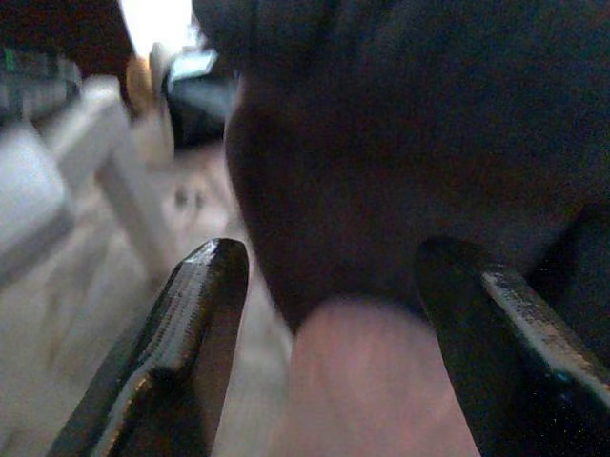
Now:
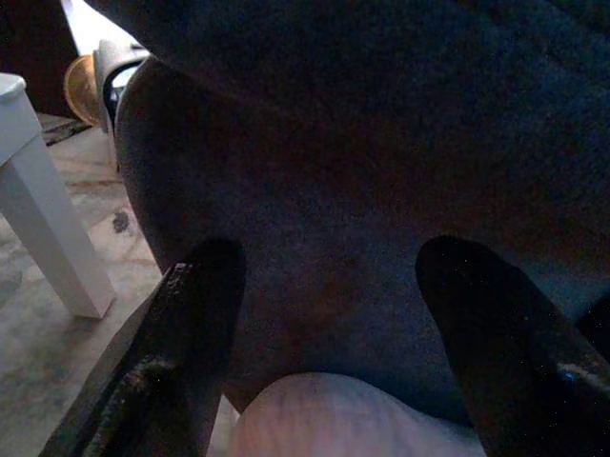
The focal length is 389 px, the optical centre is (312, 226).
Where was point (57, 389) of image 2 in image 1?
hidden
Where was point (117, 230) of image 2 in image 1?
[179, 204]
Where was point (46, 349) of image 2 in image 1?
[133, 302]
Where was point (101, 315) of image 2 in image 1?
hidden
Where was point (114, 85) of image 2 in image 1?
[170, 79]
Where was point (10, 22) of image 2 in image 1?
[80, 28]
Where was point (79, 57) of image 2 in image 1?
[136, 57]
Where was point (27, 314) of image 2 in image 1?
[115, 275]
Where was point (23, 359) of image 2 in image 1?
[118, 309]
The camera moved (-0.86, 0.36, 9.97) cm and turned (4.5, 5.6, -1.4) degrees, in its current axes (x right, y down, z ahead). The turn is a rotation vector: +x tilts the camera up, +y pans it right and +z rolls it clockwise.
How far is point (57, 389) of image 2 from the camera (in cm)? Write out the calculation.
Match in image 1: hidden, so can't triangulate
Estimated depth ≈ 53.3 cm
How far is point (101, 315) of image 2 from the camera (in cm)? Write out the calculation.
Match in image 1: hidden, so can't triangulate
Estimated depth ≈ 61.0 cm
